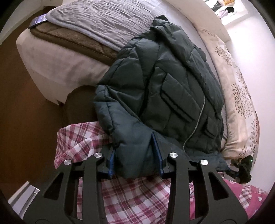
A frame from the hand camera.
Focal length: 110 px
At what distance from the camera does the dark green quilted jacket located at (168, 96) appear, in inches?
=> 8 in
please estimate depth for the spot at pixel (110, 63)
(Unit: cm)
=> 19 cm
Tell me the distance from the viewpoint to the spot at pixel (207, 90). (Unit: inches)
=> 11 in
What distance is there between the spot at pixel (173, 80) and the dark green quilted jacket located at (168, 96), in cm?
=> 4 cm
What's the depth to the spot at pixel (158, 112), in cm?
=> 18 cm
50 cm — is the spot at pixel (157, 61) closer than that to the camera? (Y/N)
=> Y
